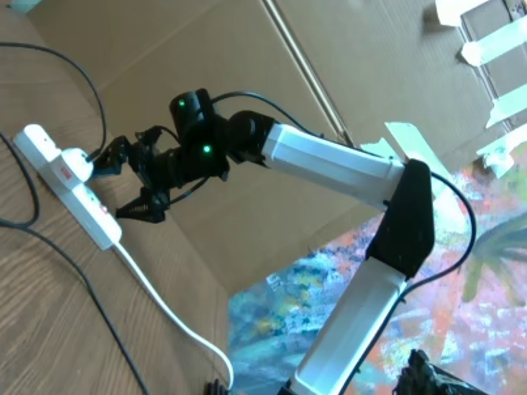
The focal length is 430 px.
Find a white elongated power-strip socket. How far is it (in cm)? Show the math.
Location: (62, 165)
Edge pixels: (30, 125), (120, 235)
Span in pixels = sqrt((120 - 30)^2 + (235 - 125)^2) = 142 px
Actual span ≈ 20.2 cm
Depth = focal length * actual span / span in pixels = 430 * 20.2 / 142 = 61.2 cm
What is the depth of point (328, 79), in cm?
91.3
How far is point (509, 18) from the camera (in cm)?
84.8
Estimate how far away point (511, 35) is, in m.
0.858
